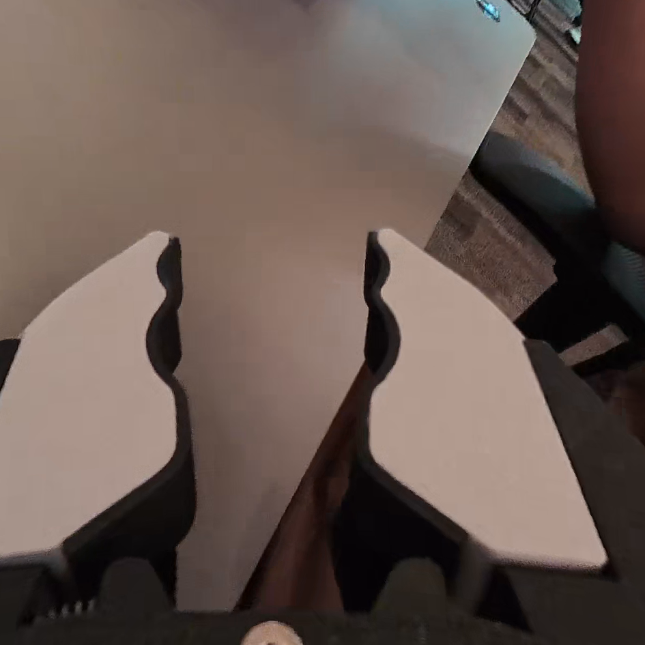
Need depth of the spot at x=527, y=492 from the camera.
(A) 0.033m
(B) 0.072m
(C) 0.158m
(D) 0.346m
B
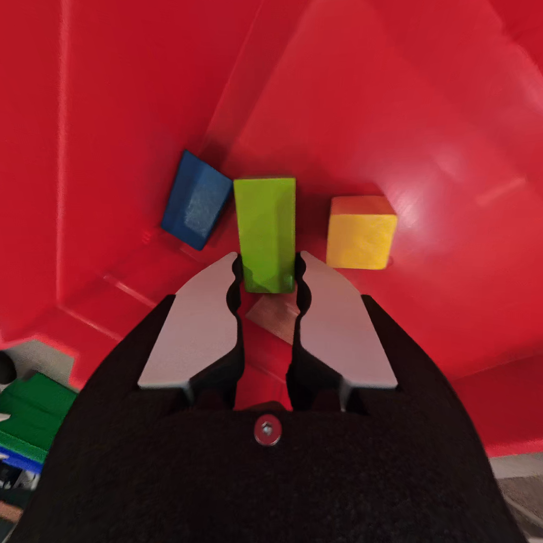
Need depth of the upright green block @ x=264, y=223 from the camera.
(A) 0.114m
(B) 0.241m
A
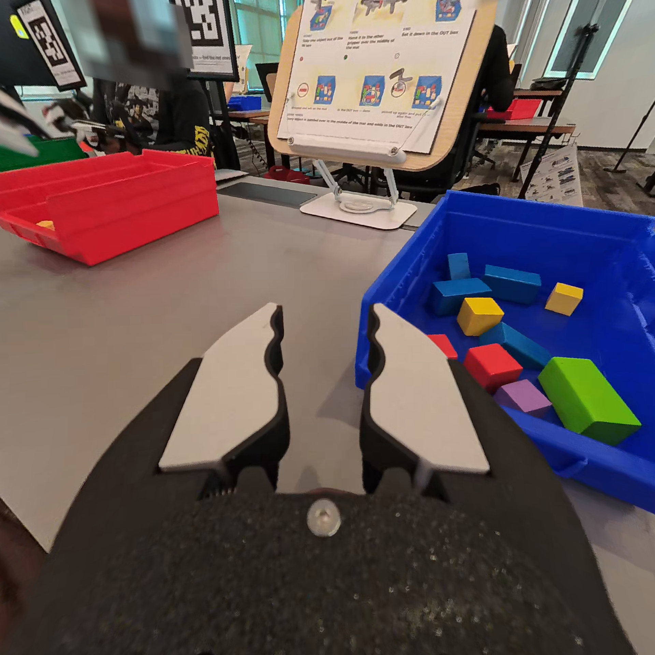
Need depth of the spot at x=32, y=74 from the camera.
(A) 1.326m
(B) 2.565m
B
